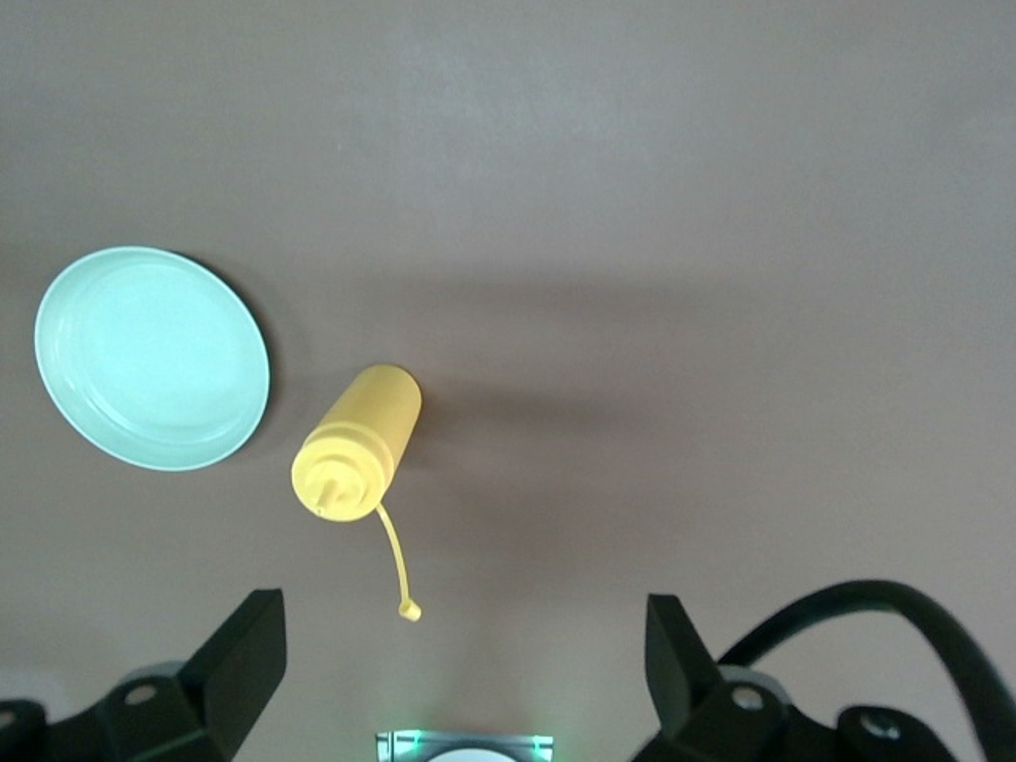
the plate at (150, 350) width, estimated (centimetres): 20
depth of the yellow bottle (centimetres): 39
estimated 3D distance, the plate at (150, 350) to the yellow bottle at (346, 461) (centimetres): 27
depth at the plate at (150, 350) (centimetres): 54
